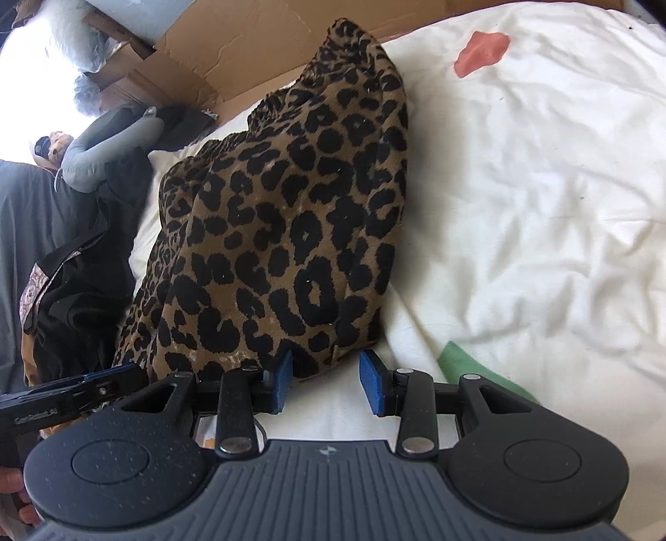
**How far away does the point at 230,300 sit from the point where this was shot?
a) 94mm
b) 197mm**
b) 197mm

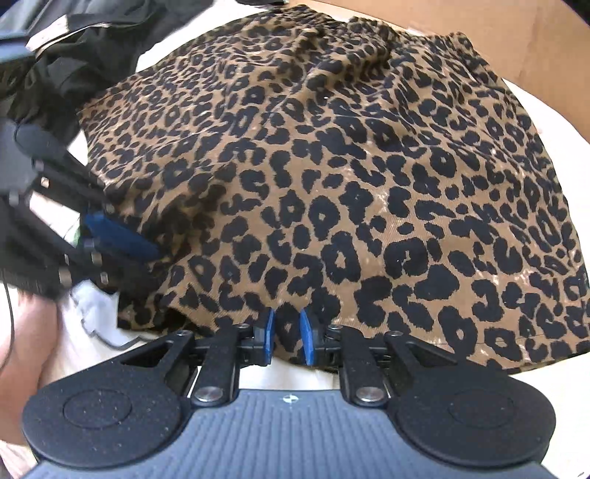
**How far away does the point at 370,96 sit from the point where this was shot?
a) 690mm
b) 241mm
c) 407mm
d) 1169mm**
b) 241mm

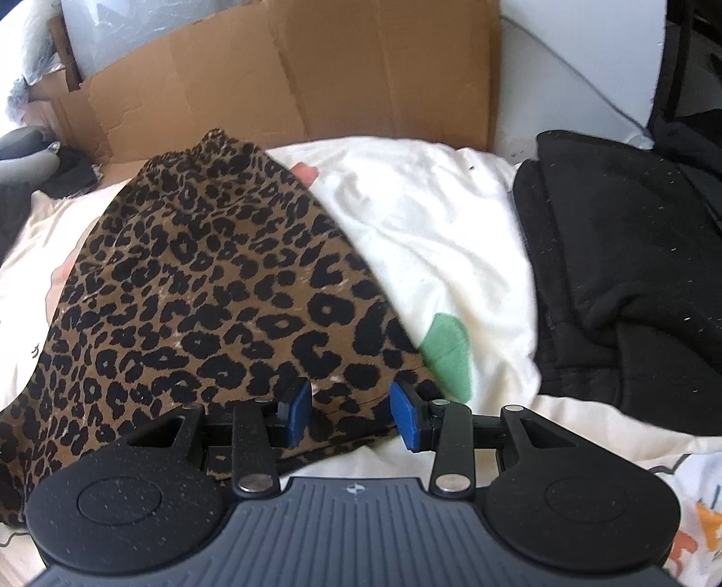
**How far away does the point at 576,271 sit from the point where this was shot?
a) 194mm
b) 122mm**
a) 194mm

